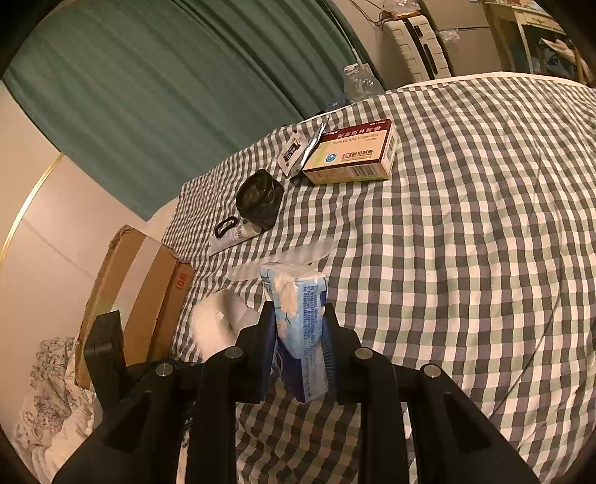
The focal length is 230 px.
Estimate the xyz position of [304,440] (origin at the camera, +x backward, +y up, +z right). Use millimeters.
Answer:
(-138, -154, 5)

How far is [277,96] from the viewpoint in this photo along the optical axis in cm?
173.1

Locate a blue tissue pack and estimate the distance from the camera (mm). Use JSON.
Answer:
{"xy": [298, 313], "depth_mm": 99}

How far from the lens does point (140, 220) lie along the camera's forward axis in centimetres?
82.7

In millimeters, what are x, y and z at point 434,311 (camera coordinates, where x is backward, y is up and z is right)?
(-140, -44, 98)

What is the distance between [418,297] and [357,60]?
1923 mm

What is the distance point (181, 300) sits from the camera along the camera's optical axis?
0.35m

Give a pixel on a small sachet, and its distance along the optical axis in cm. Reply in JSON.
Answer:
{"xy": [292, 151], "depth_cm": 32.7}

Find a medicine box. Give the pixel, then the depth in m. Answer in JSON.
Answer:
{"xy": [354, 153], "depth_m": 0.224}

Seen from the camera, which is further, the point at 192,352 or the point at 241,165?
the point at 241,165

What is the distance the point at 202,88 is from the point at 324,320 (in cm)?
161.8

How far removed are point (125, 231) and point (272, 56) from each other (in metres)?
1.97

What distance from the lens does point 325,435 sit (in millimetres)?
133

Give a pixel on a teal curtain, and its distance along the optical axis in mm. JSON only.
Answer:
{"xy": [168, 93], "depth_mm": 938}

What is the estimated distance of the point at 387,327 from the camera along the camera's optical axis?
6.09 inches

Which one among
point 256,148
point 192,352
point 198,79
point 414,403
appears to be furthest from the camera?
point 198,79

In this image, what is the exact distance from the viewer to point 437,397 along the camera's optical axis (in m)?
0.05

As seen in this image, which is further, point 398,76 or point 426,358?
point 398,76

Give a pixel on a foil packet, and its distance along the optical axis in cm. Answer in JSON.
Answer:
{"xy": [311, 149], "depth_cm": 27.5}

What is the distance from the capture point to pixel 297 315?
0.324 ft

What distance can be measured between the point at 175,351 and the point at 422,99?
51.8 centimetres

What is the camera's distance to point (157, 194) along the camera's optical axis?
95.6cm
